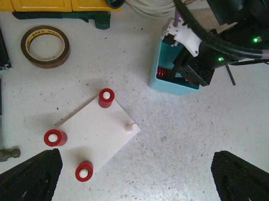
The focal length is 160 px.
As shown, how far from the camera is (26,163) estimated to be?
0.245 ft

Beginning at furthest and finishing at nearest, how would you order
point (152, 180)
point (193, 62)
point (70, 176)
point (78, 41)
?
point (78, 41) → point (152, 180) → point (70, 176) → point (193, 62)

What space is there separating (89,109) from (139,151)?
0.15m

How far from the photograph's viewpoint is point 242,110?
1.526ft

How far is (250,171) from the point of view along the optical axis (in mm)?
70

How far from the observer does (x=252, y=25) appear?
0.734 ft

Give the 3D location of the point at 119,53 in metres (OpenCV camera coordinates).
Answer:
(-0.044, -0.126, 0.420)

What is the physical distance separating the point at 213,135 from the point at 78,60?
39.0 cm

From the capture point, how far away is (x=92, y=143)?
34.7 cm

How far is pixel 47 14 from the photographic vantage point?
1.260ft

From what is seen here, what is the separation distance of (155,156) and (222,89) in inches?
10.67

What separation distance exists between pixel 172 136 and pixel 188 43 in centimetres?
21.9

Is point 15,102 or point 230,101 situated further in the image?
point 230,101

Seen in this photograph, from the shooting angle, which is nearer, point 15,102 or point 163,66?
point 15,102

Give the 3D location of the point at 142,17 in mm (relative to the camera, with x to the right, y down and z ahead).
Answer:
(17, -244, 462)

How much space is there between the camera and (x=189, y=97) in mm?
435

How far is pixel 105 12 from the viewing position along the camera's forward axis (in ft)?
1.35
